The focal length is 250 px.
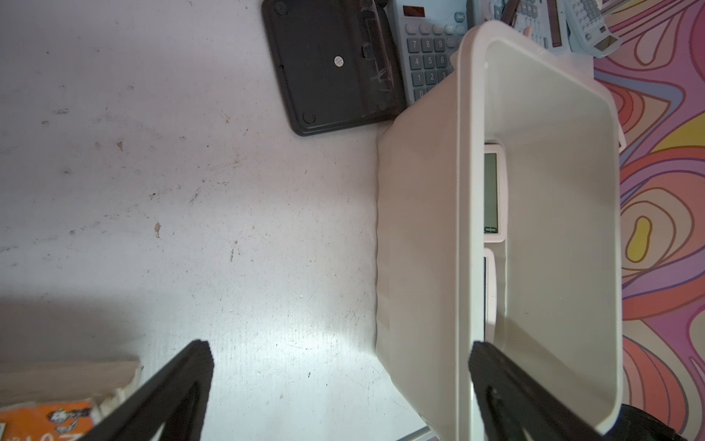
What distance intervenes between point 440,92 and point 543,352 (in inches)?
11.50

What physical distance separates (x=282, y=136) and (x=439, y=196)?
15.4cm

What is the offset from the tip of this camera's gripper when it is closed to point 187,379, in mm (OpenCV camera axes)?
(-50, -5, -22)

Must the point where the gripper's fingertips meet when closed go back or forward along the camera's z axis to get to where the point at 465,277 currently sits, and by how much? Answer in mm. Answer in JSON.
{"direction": "forward", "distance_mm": 50}

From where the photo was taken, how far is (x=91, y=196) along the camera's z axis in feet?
0.571

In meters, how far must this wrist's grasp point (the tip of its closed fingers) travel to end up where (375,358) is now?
0.208

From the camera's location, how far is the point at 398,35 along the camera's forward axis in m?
0.279

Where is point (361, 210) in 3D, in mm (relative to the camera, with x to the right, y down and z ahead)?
(9, -7, 273)

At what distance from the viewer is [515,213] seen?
1.049 feet

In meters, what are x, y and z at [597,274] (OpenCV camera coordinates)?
(0.245, 0.054, 0.248)

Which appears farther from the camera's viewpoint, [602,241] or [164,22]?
[602,241]

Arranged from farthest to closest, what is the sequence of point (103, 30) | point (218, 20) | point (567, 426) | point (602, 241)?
point (602, 241) → point (218, 20) → point (103, 30) → point (567, 426)

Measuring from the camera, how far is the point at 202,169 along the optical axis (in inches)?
8.08

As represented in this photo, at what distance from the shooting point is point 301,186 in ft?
0.797

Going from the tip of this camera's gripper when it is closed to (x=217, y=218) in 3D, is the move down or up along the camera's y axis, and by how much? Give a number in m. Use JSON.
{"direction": "up", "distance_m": 0.050}

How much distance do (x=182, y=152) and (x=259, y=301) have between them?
13.4 centimetres

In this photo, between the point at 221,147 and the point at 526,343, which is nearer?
the point at 221,147

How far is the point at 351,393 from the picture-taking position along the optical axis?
26.3 cm

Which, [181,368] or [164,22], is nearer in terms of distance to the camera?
[181,368]

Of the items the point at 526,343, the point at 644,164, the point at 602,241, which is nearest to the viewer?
the point at 602,241

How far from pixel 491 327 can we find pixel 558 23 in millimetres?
484

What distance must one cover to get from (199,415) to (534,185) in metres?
0.366

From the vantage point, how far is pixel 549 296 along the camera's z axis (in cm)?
28.0

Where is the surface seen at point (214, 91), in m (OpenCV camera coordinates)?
(-0.119, -0.100, 0.210)

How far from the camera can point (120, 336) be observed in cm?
18.0

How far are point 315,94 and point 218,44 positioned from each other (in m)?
0.089

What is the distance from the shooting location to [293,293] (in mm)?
237
